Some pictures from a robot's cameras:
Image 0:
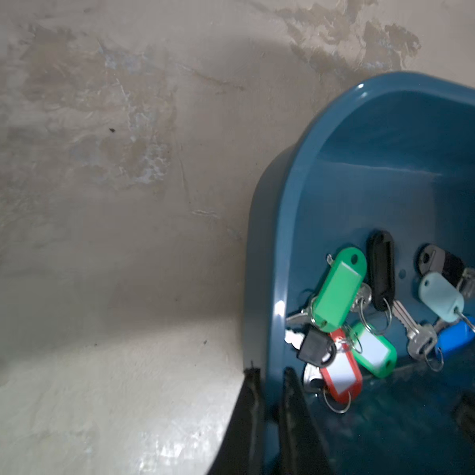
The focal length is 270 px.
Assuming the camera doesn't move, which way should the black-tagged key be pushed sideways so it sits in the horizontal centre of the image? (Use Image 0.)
Left.
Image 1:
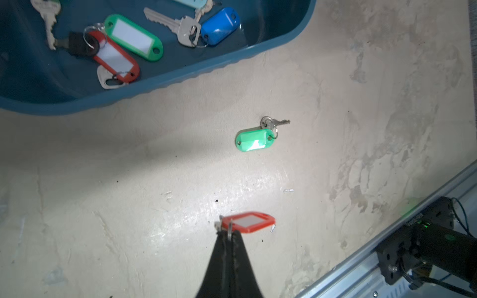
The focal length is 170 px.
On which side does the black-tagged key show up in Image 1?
Left.
